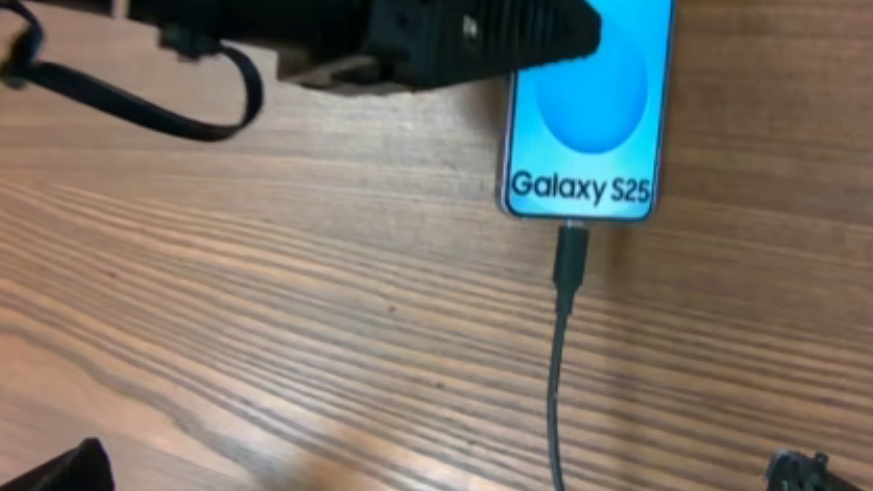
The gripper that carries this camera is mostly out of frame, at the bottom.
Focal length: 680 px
> In which lateral direction, left or right, does the phone sit relative to the gripper? Answer in a sentence.
To bring the tool in line with the phone, nudge it right.
> After going 400 mm forward, am I still short of the phone?
no
